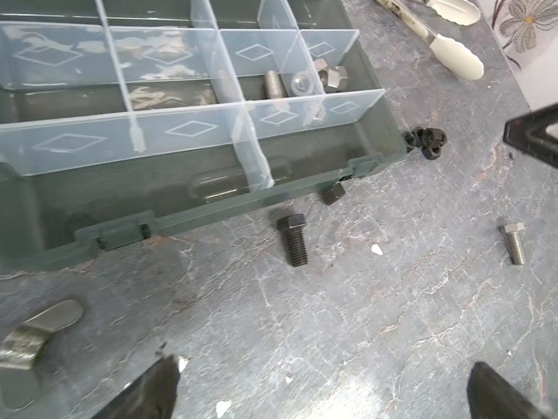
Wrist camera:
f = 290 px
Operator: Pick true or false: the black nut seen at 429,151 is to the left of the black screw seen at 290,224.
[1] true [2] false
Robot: 2
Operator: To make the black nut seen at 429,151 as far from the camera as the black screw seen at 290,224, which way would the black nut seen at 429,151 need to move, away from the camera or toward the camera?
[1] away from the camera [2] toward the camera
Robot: 2
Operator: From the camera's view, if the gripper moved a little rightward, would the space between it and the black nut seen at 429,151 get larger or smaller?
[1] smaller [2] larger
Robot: 1
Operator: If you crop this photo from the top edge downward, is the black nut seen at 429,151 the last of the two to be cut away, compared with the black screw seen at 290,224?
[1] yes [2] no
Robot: 2
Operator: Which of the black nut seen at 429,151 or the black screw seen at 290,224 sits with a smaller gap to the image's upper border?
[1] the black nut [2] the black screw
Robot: 1
